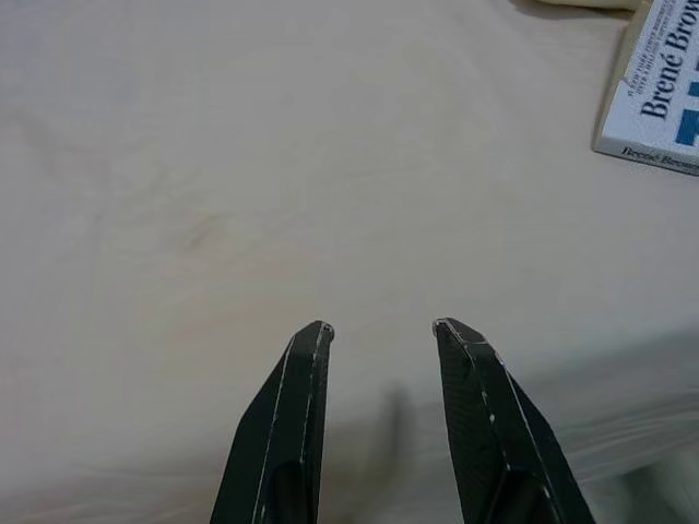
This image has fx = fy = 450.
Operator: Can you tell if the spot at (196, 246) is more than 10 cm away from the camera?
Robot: Yes.
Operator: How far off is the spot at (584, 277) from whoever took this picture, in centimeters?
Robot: 21.5 cm or so.
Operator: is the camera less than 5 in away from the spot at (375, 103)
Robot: No.
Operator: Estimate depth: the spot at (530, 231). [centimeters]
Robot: It's about 23.2 cm away.
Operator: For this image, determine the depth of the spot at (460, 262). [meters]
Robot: Approximately 0.225 m.
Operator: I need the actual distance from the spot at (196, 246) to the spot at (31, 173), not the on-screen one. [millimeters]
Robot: 140 mm or so.
